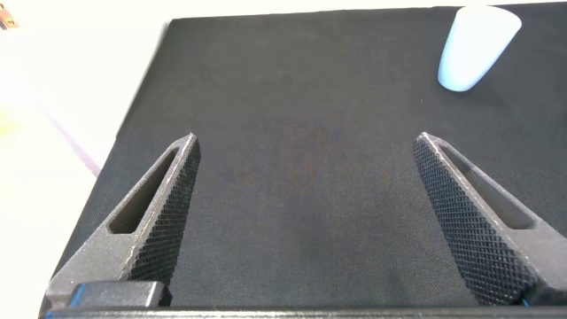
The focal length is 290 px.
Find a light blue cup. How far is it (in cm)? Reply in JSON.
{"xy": [473, 58], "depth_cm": 38.7}
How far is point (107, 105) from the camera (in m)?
0.469
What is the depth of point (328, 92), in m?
0.468
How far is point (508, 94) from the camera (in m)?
0.441
